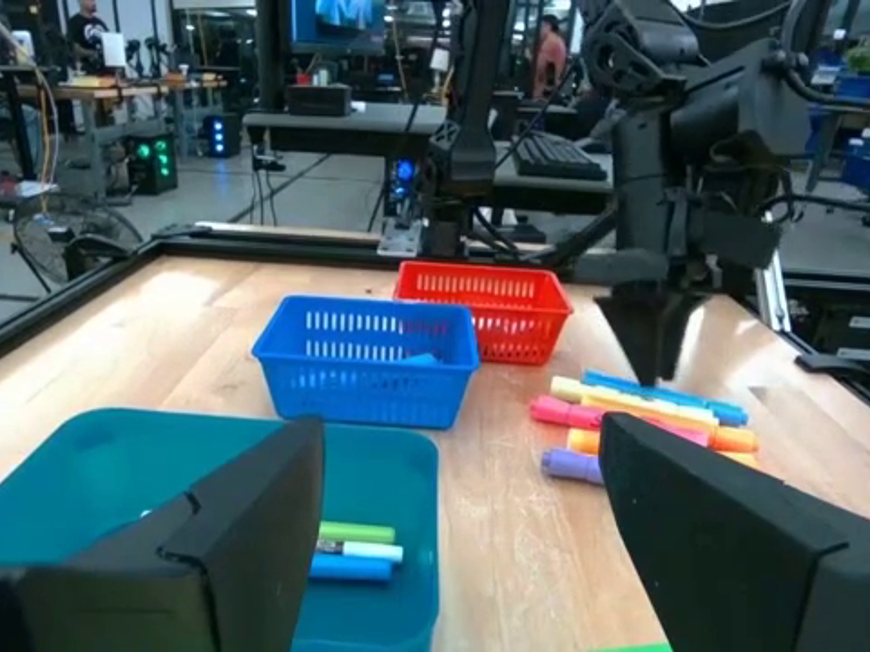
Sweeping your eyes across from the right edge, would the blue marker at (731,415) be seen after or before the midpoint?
before
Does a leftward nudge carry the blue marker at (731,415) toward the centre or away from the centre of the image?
toward the centre
